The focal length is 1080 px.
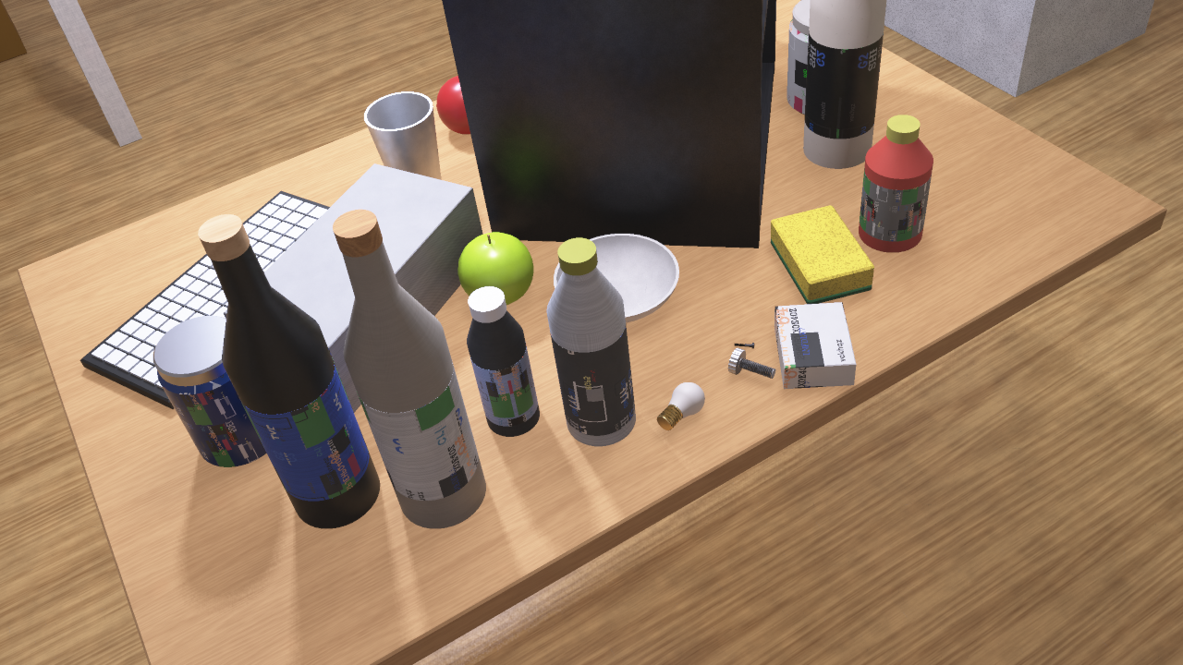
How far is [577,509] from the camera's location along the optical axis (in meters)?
0.91

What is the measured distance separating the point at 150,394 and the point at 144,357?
5.0cm

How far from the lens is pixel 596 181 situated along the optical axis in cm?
109.0

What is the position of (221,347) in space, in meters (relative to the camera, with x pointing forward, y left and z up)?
(0.908, 0.313, -0.013)

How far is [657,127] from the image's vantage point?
103.1 cm

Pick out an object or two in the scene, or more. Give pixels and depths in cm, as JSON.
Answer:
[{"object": "box", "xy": [814, 345], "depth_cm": 97.2}, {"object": "sponge", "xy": [821, 255], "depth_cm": 105.3}]

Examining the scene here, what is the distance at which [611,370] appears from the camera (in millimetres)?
889

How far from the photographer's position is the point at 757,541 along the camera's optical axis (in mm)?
1674

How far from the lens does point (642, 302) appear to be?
1071 millimetres

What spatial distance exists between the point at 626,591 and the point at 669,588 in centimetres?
6.6

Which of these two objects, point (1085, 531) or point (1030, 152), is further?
point (1085, 531)

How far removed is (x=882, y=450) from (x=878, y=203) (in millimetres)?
811

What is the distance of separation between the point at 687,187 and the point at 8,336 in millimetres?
1715

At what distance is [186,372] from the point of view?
891mm

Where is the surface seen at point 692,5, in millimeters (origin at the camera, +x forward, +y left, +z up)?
(934, -88, 285)

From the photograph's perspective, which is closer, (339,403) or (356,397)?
(339,403)

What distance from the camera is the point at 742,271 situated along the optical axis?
1.09m

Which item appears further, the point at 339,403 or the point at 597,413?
the point at 597,413
